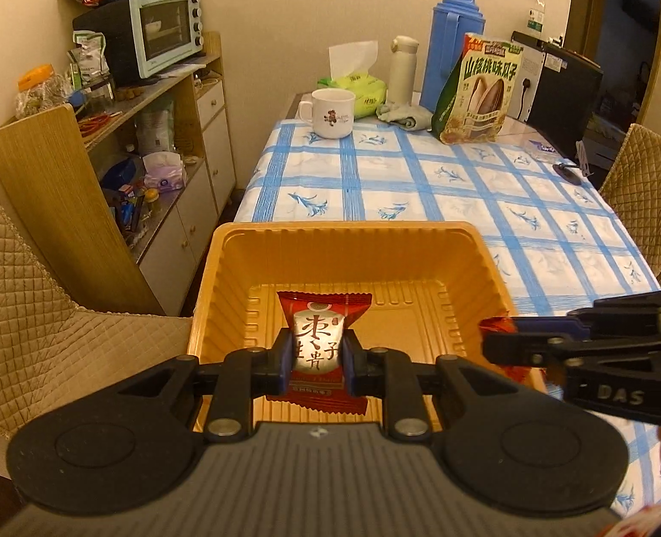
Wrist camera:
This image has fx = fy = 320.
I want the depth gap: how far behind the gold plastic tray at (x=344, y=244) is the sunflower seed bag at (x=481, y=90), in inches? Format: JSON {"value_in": 8}
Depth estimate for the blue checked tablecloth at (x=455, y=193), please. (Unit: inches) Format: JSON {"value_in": 19}
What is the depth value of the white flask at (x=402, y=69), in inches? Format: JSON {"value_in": 27}
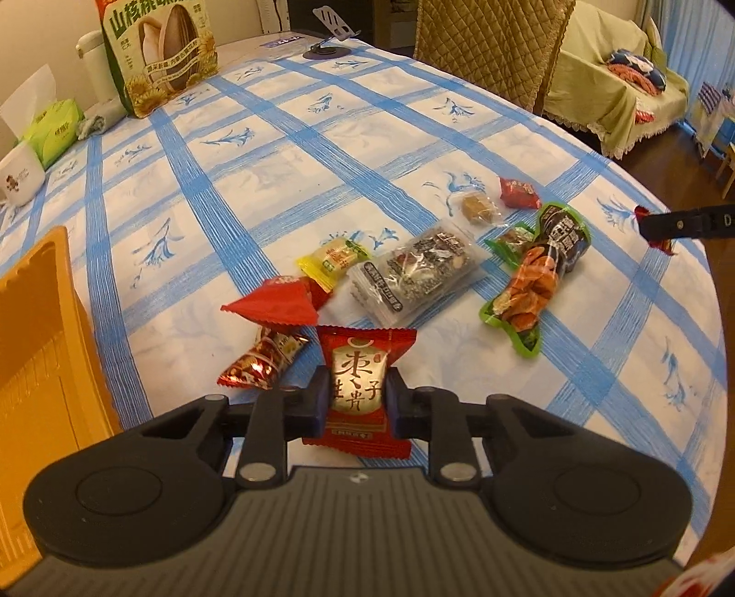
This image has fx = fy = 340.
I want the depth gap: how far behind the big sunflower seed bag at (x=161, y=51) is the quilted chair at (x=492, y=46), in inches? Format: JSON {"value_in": 11}
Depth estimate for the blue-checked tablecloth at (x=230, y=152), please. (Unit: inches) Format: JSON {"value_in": 12}
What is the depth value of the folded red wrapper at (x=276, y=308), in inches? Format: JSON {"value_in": 6}
